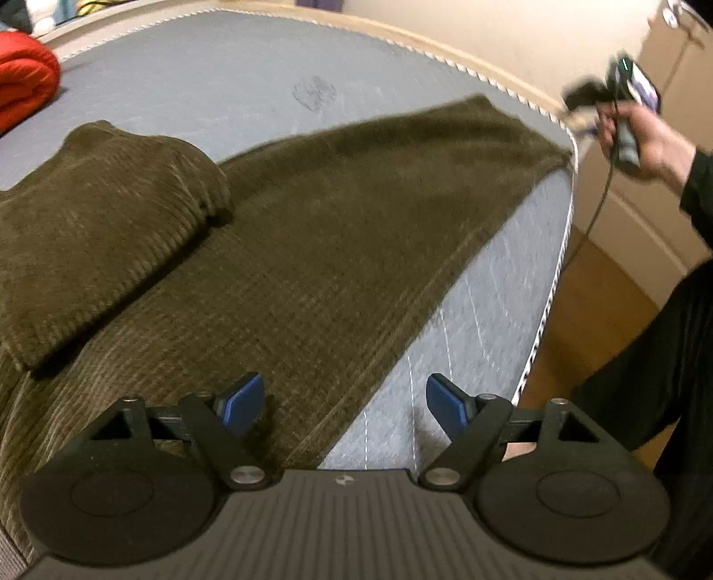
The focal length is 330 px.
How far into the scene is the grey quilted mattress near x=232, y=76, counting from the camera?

422 millimeters

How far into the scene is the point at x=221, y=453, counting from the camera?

67 millimeters

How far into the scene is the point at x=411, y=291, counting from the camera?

231 millimeters

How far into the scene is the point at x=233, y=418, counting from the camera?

96 millimeters

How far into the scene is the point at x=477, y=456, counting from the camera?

65 millimeters

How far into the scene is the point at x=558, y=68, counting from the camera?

729 millimeters

